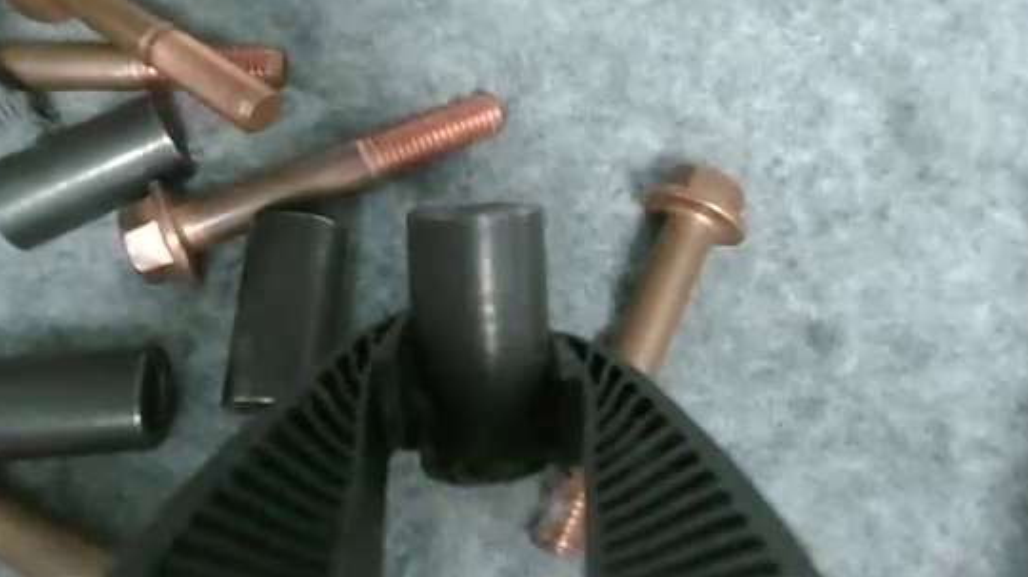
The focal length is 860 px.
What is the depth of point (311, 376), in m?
0.11
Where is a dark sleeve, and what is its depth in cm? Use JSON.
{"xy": [474, 286], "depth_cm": 11.7}
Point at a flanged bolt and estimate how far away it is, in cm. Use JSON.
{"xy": [665, 275], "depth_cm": 15.6}
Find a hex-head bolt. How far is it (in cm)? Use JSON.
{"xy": [309, 174], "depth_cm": 16.1}
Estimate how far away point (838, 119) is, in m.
0.18
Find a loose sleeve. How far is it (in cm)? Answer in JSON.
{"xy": [284, 307], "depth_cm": 14.6}
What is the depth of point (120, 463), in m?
0.15
